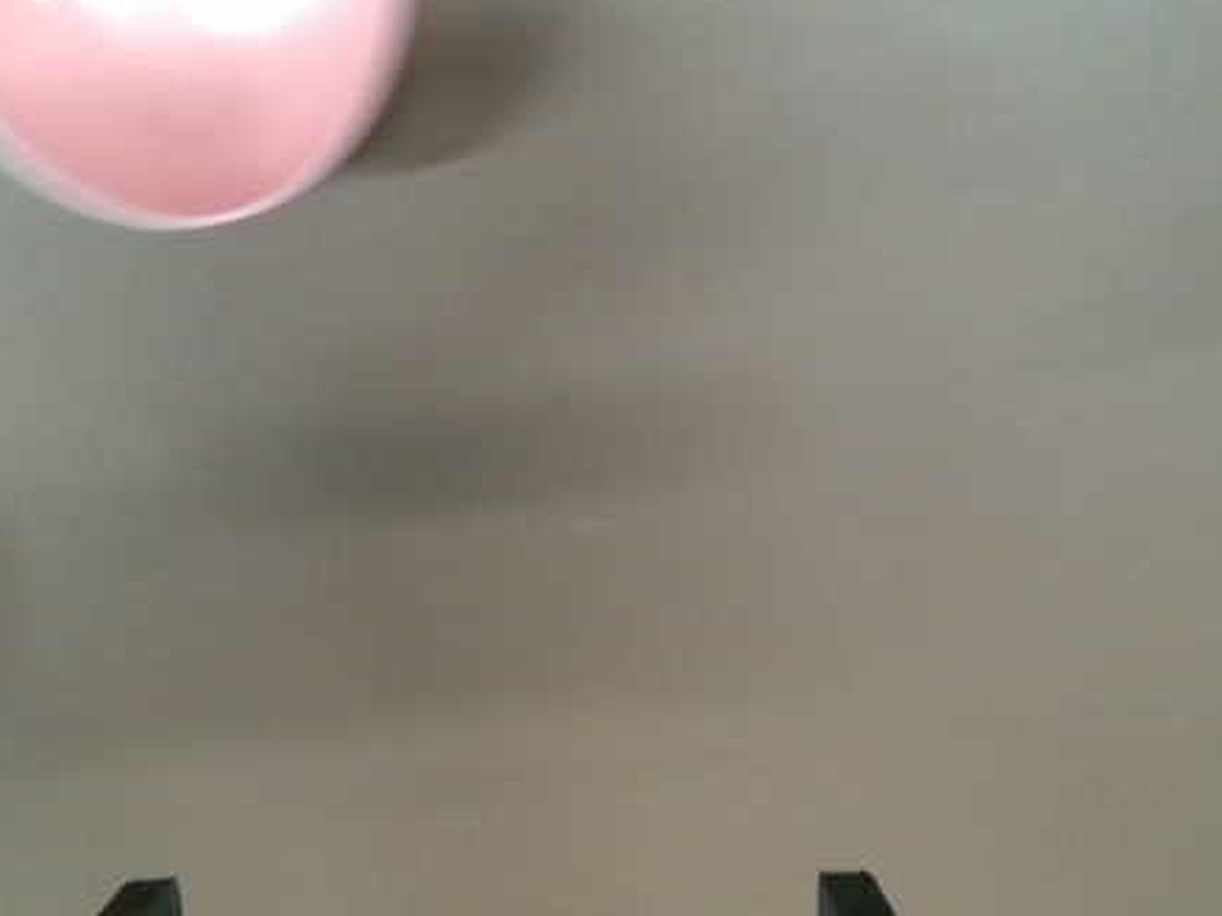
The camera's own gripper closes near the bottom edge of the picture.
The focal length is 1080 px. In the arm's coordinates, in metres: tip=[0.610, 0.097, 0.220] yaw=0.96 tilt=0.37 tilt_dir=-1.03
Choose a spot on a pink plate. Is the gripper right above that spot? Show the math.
Pink plate: at (154, 12)
Going straight down, the gripper lands at: (638, 390)
Offset right in the picture ≈ -0.146 m
Offset up in the picture ≈ 0.116 m
Picture right, in the arm's axes = (cos(yaw), sin(yaw)) = (cos(0.96), sin(0.96)) = (0.574, 0.819)
Picture up, in the arm's axes = (-sin(yaw), cos(yaw)) = (-0.819, 0.574)
Move = offset right · picture right + offset up · picture up = -0.146 · (0.574, 0.819) + 0.116 · (-0.819, 0.574) = (-0.179, -0.053) m
New position = tip + move = (0.610, 0.097) + (-0.179, -0.053) = (0.431, 0.044) m
Distance to move = √((-0.179)² + (-0.053)²) = 0.187 m
Lined up (within 0.02 m)? 0.187 ≥ 0.02, so no
